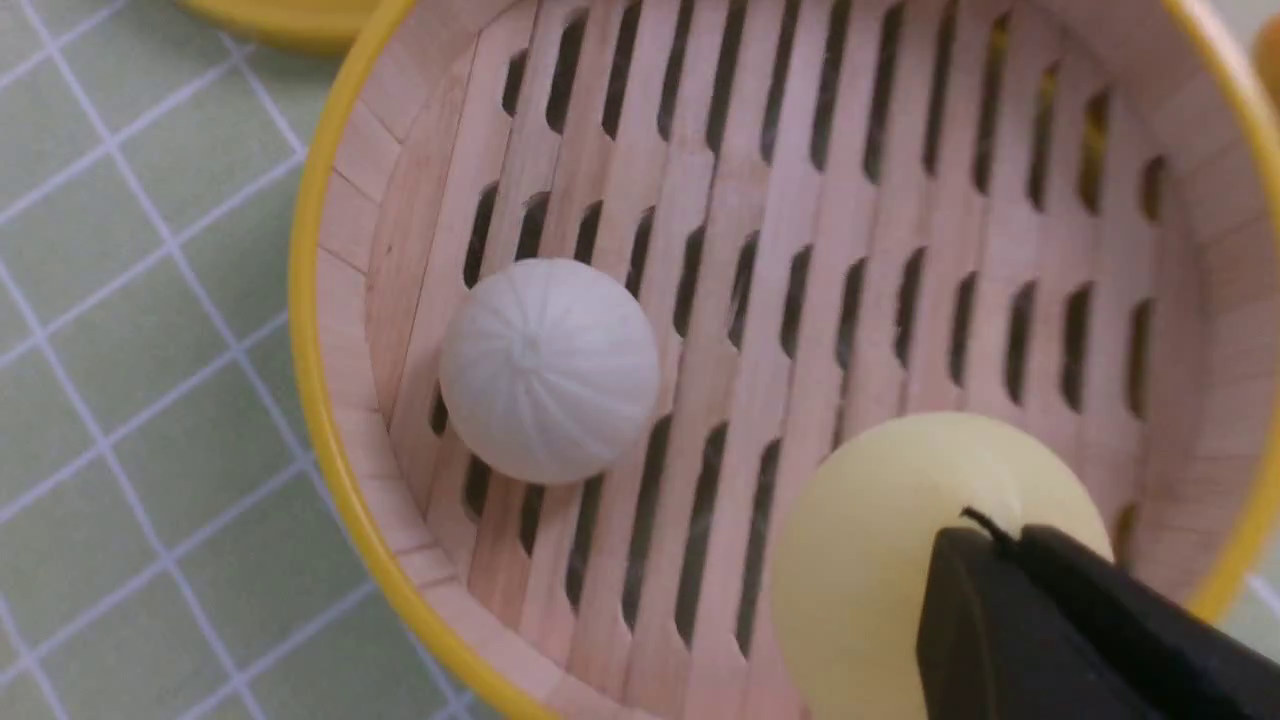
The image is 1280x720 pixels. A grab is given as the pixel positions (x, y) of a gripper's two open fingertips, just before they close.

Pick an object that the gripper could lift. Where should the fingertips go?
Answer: [[507, 222], [612, 559]]

